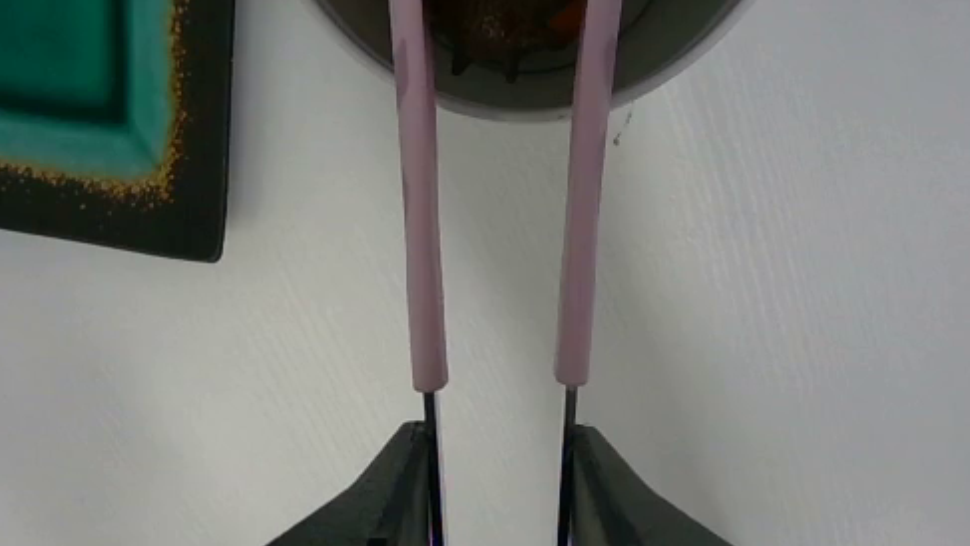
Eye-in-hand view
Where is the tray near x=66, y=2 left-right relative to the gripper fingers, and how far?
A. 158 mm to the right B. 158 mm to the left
B.
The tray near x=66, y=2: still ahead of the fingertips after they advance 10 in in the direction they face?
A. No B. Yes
A.
